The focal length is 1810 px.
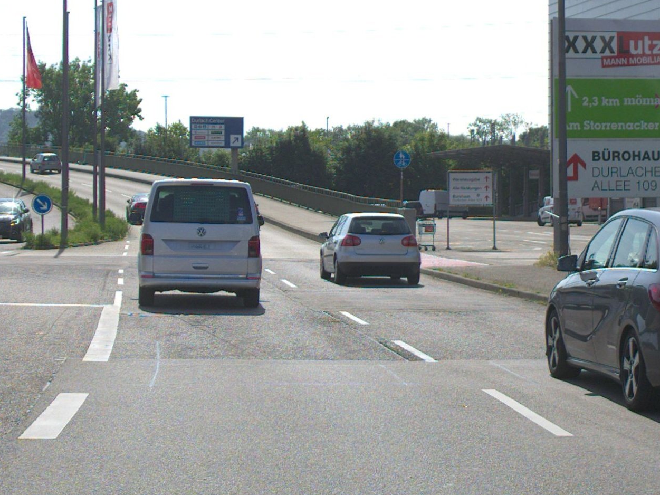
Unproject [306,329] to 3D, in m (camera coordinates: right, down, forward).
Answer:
(-0.28, 0.97, 21.52)

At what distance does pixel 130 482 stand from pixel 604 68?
113ft

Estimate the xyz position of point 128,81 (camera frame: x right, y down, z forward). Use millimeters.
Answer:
(-8706, -7142, 77906)

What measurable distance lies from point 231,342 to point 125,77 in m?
59.9

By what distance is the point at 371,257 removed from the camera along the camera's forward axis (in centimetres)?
3565

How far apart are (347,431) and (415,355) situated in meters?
6.28

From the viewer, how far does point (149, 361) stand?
1697cm

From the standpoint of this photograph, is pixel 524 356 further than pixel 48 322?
No

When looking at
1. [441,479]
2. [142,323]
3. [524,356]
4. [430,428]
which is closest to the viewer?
[441,479]

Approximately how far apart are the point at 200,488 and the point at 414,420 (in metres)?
3.19

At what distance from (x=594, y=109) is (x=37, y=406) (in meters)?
31.2

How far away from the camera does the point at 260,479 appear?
9851mm

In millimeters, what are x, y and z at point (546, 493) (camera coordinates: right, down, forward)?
(1135, 1277, 9471)

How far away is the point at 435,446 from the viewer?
11.5 meters

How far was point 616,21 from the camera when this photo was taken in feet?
141

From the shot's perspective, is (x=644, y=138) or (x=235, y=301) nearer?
(x=235, y=301)

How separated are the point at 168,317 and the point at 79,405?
9.96m

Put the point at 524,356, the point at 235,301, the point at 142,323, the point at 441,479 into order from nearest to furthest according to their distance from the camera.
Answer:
the point at 441,479 < the point at 524,356 < the point at 142,323 < the point at 235,301

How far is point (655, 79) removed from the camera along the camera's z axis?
43.2m

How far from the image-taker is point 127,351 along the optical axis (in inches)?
709

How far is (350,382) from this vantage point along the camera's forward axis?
15.2 m

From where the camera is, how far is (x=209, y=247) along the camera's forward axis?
26183 millimetres
